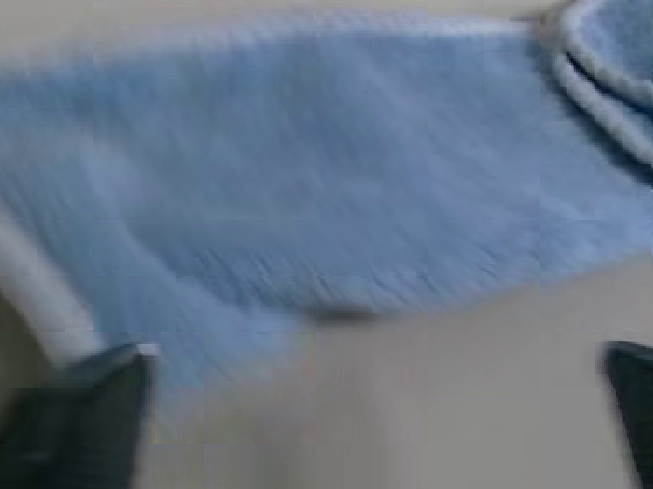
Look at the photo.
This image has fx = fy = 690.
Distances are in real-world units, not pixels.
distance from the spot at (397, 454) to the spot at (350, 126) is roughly 9.7 cm
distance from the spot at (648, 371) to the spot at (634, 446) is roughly 1.1 cm
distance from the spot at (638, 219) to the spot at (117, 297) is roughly 15.8 cm
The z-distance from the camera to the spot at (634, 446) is 9.2 cm.
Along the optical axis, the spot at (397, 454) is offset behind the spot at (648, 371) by 4.6 cm.
